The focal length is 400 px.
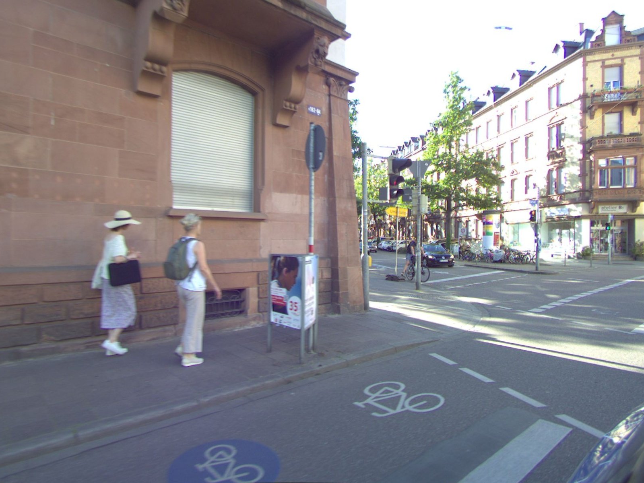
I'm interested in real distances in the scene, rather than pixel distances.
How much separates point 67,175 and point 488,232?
117ft

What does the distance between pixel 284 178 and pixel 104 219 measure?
128 inches

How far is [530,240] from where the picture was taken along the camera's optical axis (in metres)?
41.0

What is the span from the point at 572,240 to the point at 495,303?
3057 centimetres

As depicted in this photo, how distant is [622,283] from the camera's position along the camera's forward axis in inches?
577

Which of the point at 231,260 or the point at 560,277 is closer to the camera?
the point at 231,260

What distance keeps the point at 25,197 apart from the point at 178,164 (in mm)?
2144

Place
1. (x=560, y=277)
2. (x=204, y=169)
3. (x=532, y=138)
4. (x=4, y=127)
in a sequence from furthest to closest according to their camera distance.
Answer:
(x=532, y=138) → (x=560, y=277) → (x=204, y=169) → (x=4, y=127)

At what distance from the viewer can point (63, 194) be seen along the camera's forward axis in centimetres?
484

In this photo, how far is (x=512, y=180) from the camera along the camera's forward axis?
43163 millimetres

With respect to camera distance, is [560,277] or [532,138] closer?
[560,277]

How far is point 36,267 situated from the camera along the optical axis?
15.1 ft

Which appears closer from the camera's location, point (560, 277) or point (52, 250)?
point (52, 250)

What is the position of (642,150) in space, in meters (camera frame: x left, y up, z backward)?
(-23.99, 6.57, -31.66)

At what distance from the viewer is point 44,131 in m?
4.68

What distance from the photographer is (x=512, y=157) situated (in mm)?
43179

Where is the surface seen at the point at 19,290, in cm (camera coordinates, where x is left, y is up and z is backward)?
(355, -56, -446)

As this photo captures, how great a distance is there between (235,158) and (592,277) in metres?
15.9

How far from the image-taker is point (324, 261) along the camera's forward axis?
26.0ft

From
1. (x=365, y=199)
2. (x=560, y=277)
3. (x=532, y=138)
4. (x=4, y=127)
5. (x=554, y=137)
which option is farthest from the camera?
(x=532, y=138)

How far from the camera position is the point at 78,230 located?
4965 mm

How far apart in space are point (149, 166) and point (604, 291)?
1296 centimetres

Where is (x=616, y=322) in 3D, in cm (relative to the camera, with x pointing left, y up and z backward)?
(-544, -144, -782)
